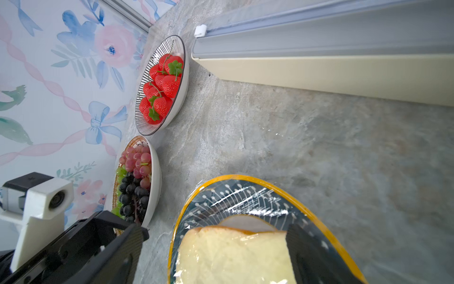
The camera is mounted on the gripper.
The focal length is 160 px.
Looking down the gripper's axis, the fingertips are behind the bread located at x=223, y=255 by 0.025 metres.
Looking down the gripper's axis, the fingertips are behind the plastic wrap located at x=237, y=201 by 0.059 metres.
In the wrist camera view, aligning the jaws with the bread located at x=223, y=255 takes a move of 0.004 metres right and 0.066 metres down.
In the photo, the plastic wrap located at x=237, y=201 is found to the right of the gripper.
